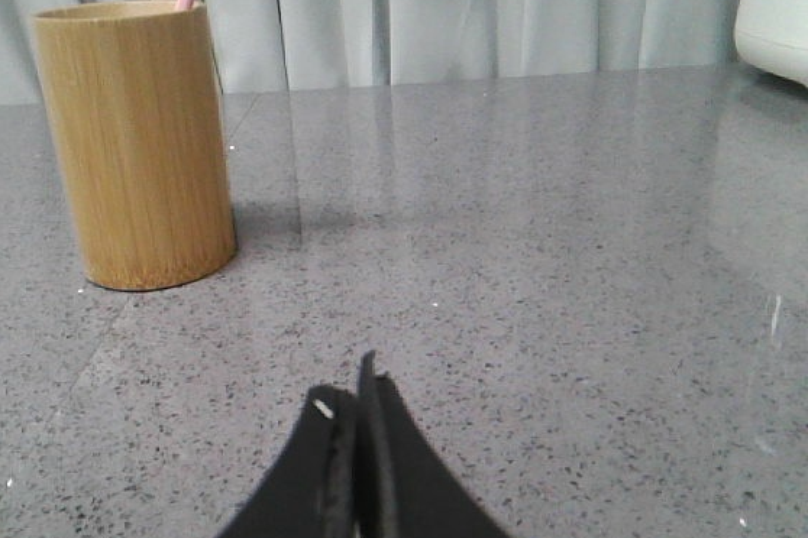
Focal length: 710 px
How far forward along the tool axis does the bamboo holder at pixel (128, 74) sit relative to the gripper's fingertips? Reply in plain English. Along the tool axis, the bamboo holder at pixel (128, 74) sits beyond the tool tip by 21.8 cm.
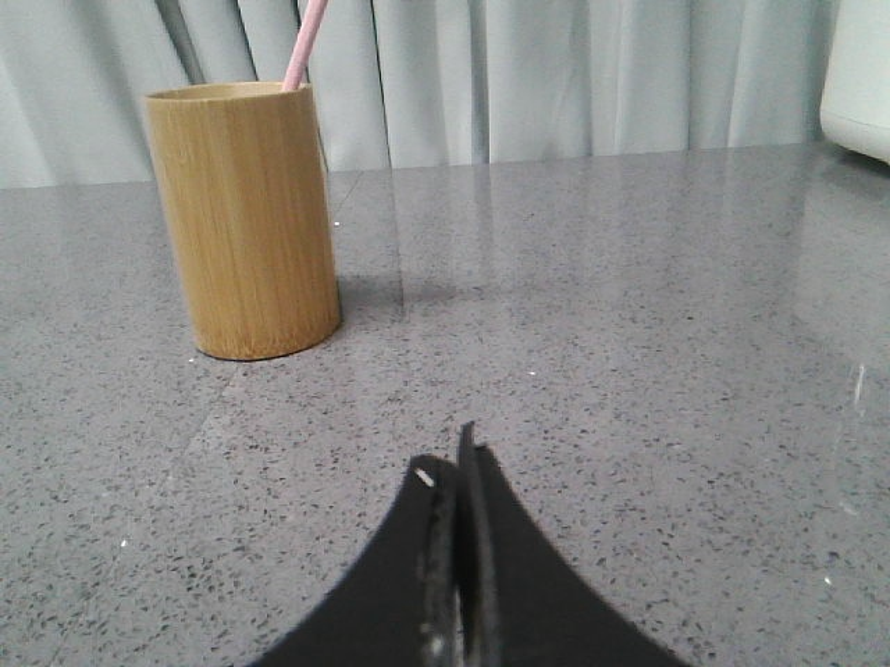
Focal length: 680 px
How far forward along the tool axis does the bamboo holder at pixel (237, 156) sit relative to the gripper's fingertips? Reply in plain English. Along the tool axis, the bamboo holder at pixel (237, 156) sits beyond the tool tip by 21.8 cm.
